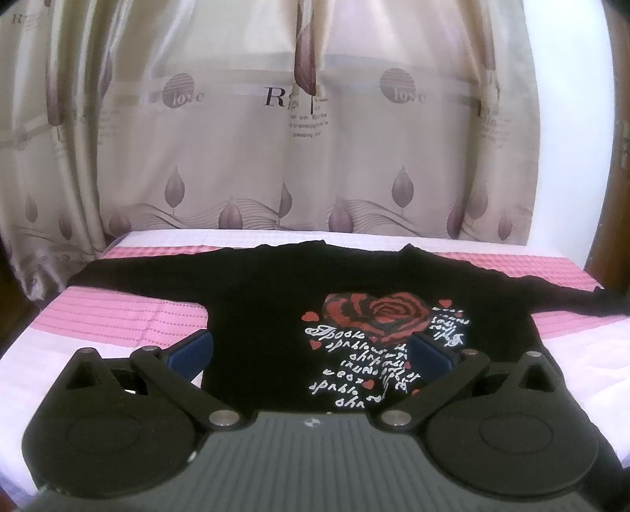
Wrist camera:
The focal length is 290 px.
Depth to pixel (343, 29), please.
About 448 millimeters from the camera.
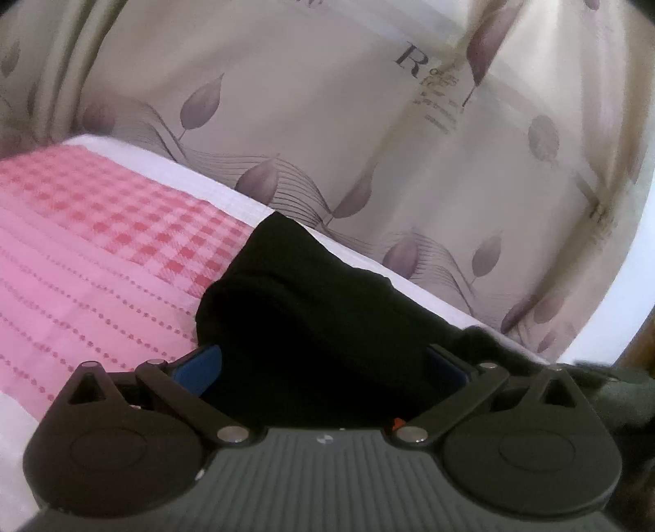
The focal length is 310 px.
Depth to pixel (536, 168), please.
About 394 millimeters from the camera.
